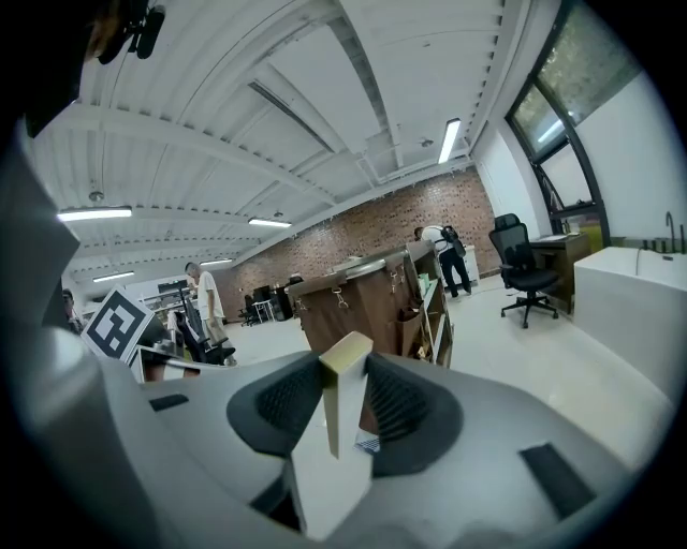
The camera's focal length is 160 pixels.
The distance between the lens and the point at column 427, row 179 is 9.9 ft.
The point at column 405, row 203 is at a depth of 10.9 ft.
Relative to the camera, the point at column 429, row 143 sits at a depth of 6.3 ft.
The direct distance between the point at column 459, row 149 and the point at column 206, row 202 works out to 16.1 ft.
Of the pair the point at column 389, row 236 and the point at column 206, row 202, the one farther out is the point at column 389, row 236.
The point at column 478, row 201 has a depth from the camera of 8.5 ft.
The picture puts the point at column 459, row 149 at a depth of 7.6 ft.
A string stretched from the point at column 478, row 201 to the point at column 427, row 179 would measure 3.8 ft.
